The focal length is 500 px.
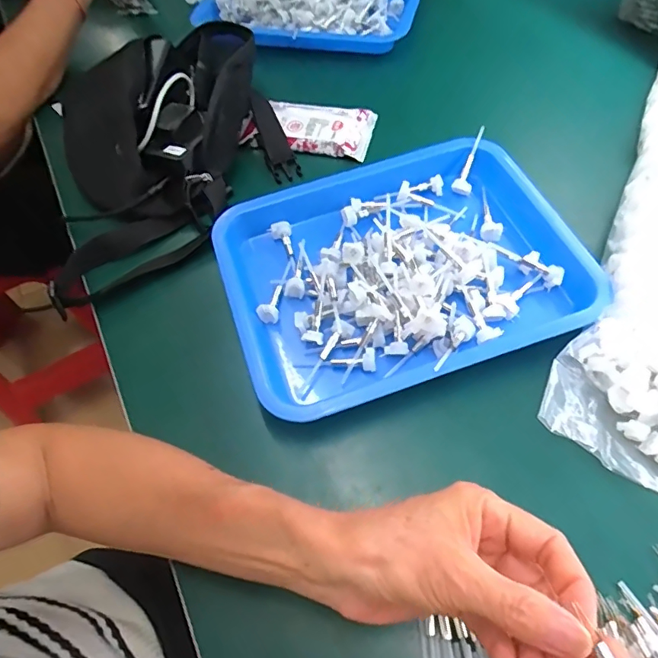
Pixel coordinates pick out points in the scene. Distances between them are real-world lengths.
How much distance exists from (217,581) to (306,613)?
2.32 inches

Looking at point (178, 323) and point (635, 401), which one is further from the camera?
point (178, 323)

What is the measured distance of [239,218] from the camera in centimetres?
45.4

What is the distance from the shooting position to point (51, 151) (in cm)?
63.3

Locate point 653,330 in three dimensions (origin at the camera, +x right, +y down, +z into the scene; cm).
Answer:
(23.6, 0.1, 36.6)

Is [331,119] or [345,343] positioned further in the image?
[331,119]

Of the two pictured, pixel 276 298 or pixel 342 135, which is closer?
pixel 276 298

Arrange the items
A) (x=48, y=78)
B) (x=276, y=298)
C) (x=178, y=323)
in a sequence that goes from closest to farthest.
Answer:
(x=276, y=298), (x=178, y=323), (x=48, y=78)

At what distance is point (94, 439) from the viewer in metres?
0.318

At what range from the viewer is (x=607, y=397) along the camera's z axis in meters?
0.356

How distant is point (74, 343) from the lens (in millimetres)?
1193

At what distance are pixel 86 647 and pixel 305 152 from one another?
47.9 centimetres

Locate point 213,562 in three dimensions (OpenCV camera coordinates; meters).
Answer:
(-0.066, 0.133, 0.286)

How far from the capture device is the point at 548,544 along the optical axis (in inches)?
9.28

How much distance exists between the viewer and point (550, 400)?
33.9 cm

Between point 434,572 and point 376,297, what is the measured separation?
22.8 cm

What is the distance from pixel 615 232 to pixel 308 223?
267mm

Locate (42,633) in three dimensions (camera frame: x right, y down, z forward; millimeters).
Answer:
(-213, 226, 372)

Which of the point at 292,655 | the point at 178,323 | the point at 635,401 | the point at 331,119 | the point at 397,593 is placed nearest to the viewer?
the point at 397,593

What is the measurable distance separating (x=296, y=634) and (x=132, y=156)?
58.9 cm

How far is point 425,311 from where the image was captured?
14.65 inches

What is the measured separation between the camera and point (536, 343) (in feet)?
1.202

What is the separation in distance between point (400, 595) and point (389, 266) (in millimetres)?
253
